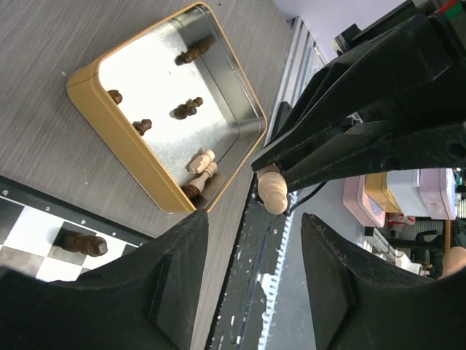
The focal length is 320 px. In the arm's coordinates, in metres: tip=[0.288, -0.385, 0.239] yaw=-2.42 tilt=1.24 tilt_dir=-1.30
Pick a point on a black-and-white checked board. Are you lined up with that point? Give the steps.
Black-and-white checked board: pixel (8, 219)
Spot straight below the gripper: (73, 218)
Error right in the picture: about -0.047 m
Error up in the picture: about -0.002 m
Picture right, in the arm's axes = (cos(yaw), sin(yaw)) = (cos(-2.42), sin(-2.42)) = (-0.751, -0.661)
Picture up, in the arm's axes = (-sin(yaw), cos(yaw)) = (0.661, -0.751)
Move = error right * picture right + error up * picture up = -0.047 * (-0.751, -0.661) + (-0.002) * (0.661, -0.751) = (0.034, 0.033) m
Goal = tip + move = (0.288, -0.385) + (0.034, 0.033) = (0.322, -0.352) m
Length of the move = sqrt(0.034^2 + 0.033^2) = 0.047 m
Lined up (within 0.02 m)? 0.047 >= 0.02, so no
